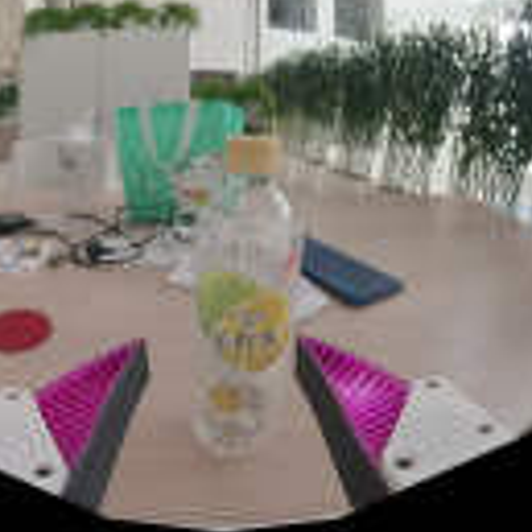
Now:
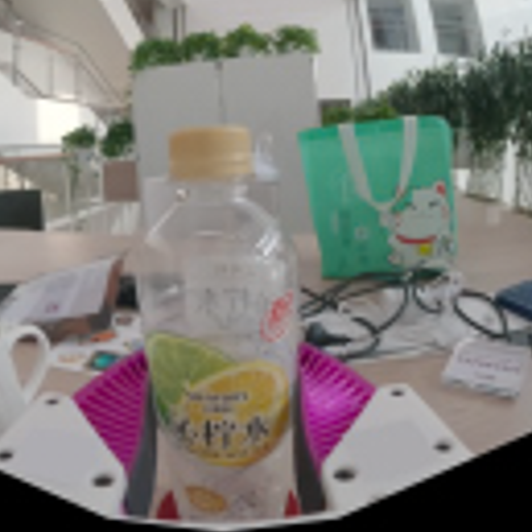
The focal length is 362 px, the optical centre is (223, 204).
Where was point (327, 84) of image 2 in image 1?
[214, 55]
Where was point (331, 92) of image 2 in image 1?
[218, 63]
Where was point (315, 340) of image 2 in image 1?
[93, 249]
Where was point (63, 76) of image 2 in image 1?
out of view
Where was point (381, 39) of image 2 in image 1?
[279, 16]
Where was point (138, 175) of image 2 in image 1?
[17, 137]
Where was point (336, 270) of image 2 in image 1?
[135, 211]
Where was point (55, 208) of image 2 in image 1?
out of view
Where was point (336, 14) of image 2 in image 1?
out of view
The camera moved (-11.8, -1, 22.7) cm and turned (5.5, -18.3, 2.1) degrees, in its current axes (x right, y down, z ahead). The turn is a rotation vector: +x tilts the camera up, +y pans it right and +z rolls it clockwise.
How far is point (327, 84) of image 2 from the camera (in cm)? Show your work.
Same point in image 1: (214, 55)
Lens distortion: too large to triangulate
Depth ≈ 746.6 cm
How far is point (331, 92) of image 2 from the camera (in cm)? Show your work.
Same point in image 1: (218, 63)
Lens distortion: too large to triangulate
Depth ≈ 747.5 cm
